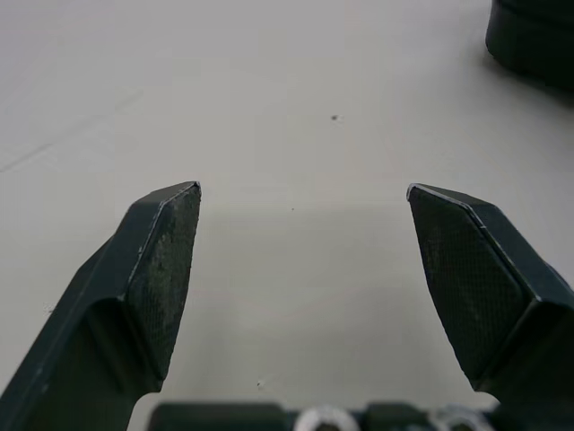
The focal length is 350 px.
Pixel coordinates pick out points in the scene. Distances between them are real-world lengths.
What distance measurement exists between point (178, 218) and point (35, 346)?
0.111 ft

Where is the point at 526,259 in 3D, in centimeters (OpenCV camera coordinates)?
(4.1, 0.8, 6.0)

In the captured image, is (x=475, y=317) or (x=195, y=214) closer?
(x=475, y=317)

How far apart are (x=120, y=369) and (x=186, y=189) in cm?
4.3

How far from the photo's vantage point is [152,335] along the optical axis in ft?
0.206

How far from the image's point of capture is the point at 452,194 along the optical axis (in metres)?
0.082

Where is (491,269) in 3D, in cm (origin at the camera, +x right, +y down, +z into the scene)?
(3.6, 1.0, 6.2)

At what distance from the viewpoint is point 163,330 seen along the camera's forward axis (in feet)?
0.223

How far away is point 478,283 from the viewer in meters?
0.066

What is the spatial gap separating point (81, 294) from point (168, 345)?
22 mm

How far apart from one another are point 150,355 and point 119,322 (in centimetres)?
1.0

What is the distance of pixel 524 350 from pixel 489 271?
0.55 inches

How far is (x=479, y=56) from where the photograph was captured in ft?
0.635

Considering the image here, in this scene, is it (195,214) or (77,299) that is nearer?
(77,299)

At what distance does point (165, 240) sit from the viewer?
69mm

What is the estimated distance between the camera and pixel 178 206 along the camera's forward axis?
7.9 cm

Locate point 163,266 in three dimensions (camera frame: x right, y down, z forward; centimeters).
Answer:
(-2.4, 1.0, 6.8)

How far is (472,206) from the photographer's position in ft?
0.234

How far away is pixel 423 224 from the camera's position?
0.294 feet
